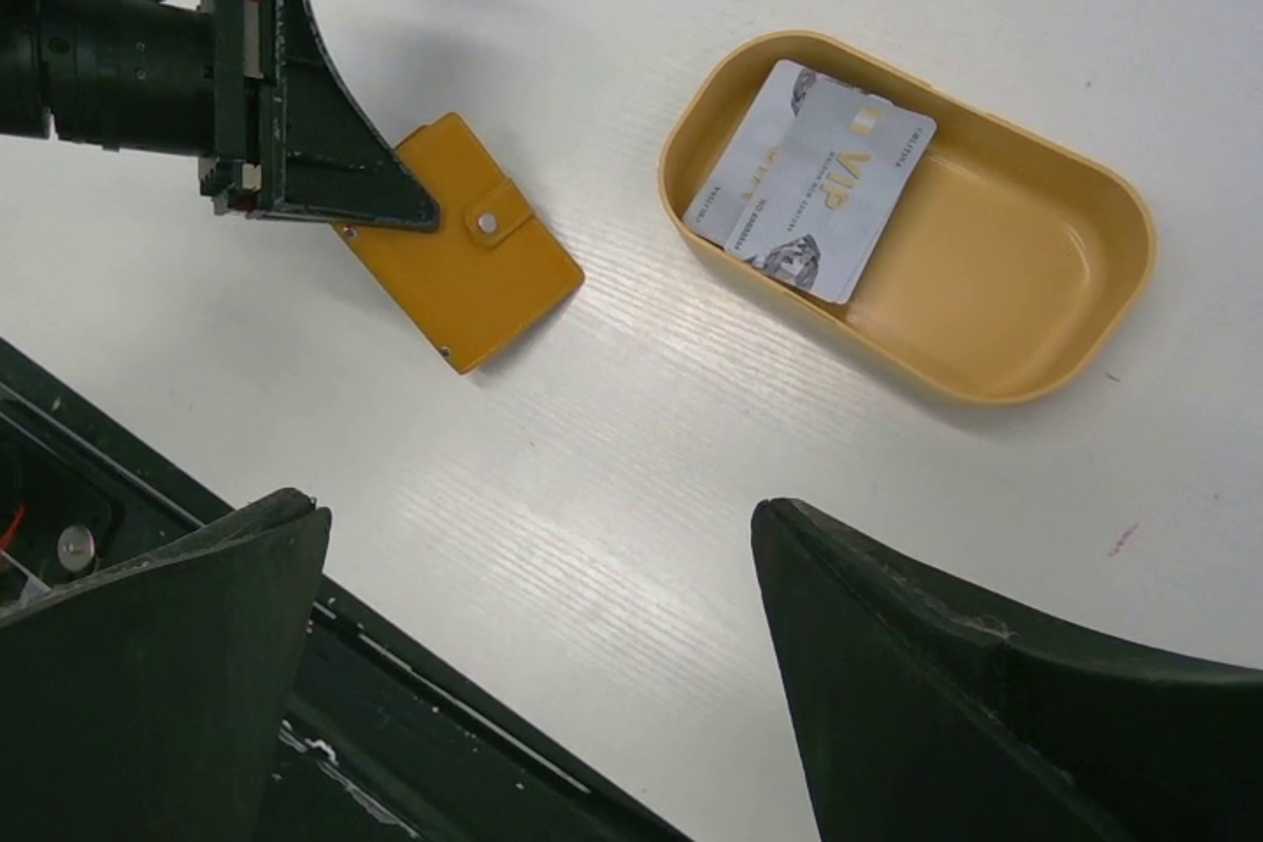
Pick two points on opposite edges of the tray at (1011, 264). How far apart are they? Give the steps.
Actual size ~ 19.0 cm
Edge pixels: (681, 119), (1116, 325)
Apparent size = sqrt((1116 - 681)**2 + (325 - 119)**2) = 481 px
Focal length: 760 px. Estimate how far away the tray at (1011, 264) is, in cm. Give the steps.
Distance = focal length * actual size / apparent size = 760 * 19.0 / 481 = 30.0 cm
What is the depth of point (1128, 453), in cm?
30.8
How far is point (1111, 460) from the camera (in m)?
0.310
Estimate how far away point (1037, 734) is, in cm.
6.4
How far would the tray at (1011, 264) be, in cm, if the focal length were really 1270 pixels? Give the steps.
Distance = focal length * actual size / apparent size = 1270 * 19.0 / 481 = 50.2 cm
